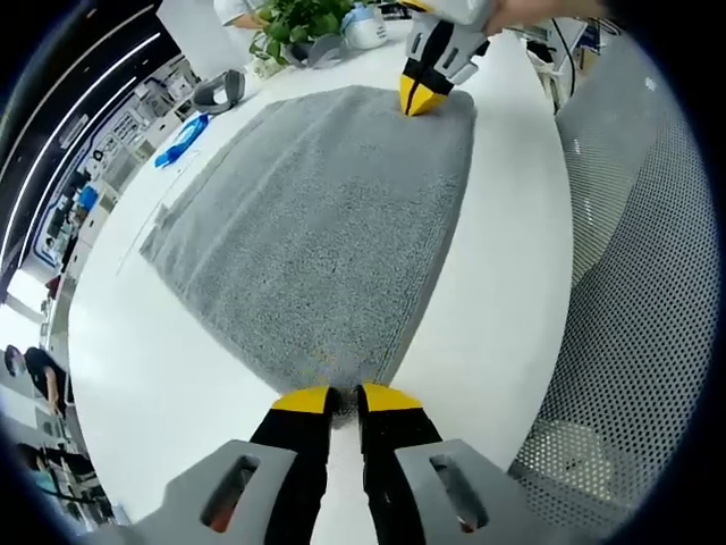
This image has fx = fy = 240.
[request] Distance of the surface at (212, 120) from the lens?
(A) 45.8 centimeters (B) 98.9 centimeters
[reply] A
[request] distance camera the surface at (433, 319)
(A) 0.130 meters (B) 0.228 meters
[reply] A
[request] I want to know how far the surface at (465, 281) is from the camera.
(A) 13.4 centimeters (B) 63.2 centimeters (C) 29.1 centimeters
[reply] A
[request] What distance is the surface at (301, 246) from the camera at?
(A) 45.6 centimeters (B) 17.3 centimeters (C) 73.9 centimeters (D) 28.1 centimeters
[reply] B
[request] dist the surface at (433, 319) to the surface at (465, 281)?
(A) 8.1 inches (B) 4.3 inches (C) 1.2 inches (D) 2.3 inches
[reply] C
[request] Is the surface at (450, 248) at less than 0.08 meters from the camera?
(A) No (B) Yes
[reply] A
